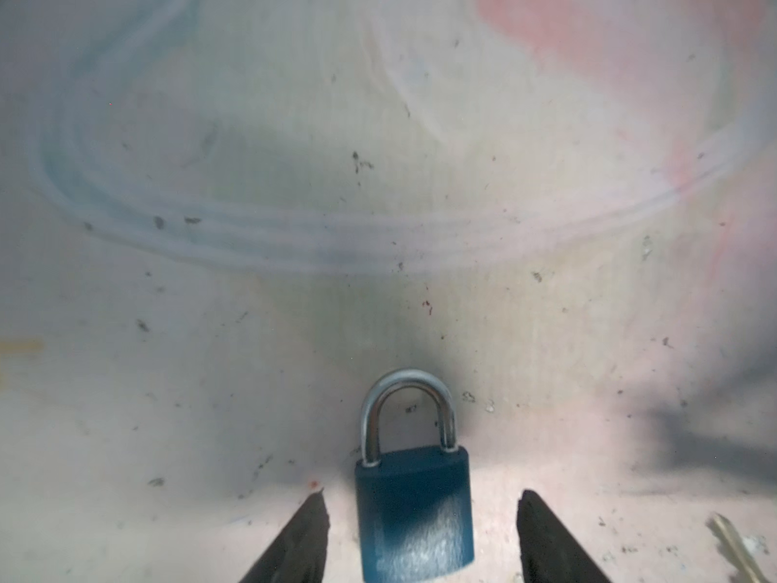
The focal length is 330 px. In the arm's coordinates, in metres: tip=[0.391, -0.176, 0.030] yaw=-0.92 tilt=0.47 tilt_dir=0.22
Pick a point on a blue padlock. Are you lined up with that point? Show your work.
Blue padlock: at (413, 509)
Spot straight below the gripper: (410, 491)
Error right in the picture: about 0.001 m
Error up in the picture: about -0.006 m
Picture right, in the arm's axes = (cos(yaw), sin(yaw)) = (cos(-0.92), sin(-0.92)) = (0.606, -0.796)
Picture up, in the arm's axes = (-sin(yaw), cos(yaw)) = (0.796, 0.606)
Move = error right * picture right + error up * picture up = 0.001 * (0.606, -0.796) + (-0.006) * (0.796, 0.606) = (-0.004, -0.004) m
Goal = tip + move = (0.391, -0.176) + (-0.004, -0.004) = (0.387, -0.180) m
Distance to move = sqrt((-0.004)^2 + (-0.004)^2) = 0.006 m
Lined up (within 0.02 m)? 0.006 < 0.02, so yes
